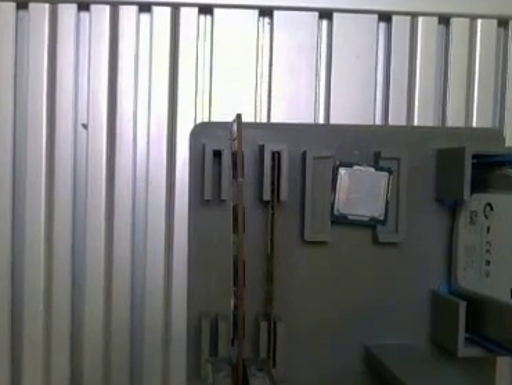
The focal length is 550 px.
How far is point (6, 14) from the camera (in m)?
0.35
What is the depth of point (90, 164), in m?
0.36
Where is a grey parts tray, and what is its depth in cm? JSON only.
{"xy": [353, 285], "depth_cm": 35.6}
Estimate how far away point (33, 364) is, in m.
0.36
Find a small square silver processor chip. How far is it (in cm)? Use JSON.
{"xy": [361, 184], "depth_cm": 34.1}
